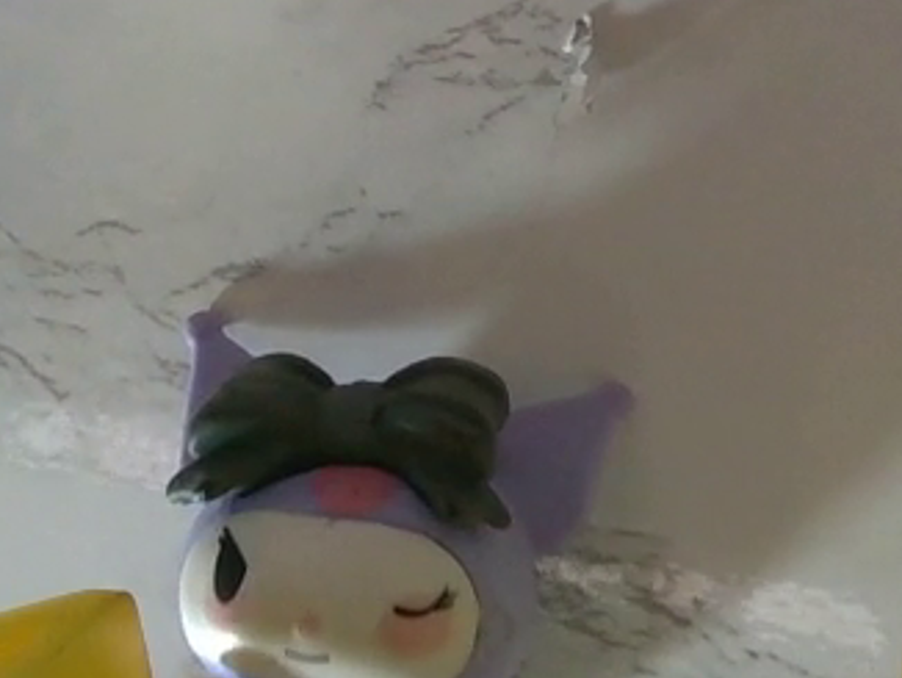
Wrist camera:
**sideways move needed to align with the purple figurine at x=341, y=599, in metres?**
left: 0.016 m

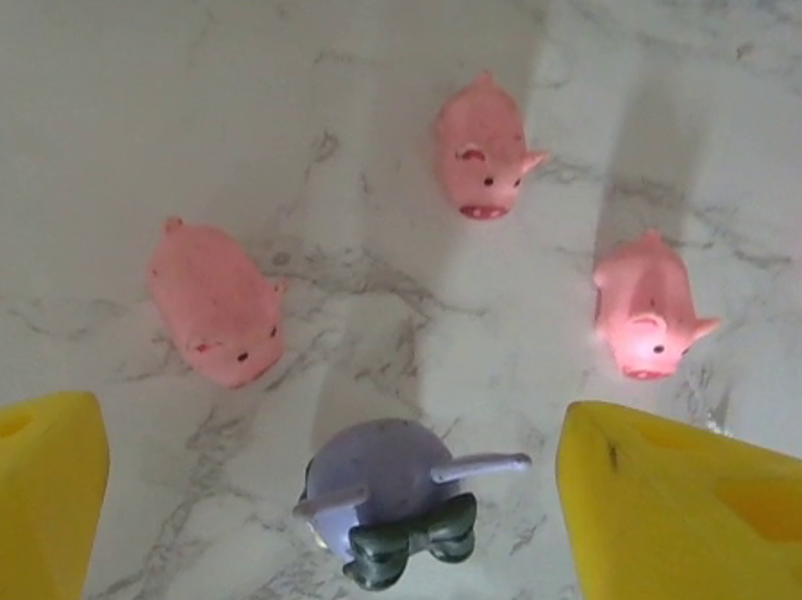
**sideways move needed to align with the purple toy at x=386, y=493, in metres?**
right: 0.011 m

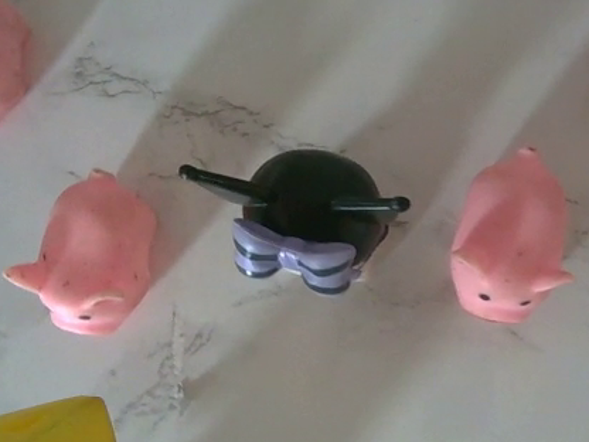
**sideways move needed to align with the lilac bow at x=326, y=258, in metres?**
left: 0.012 m

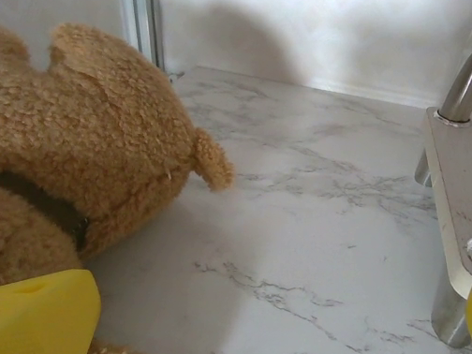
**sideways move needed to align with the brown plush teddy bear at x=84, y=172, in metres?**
left: 0.099 m

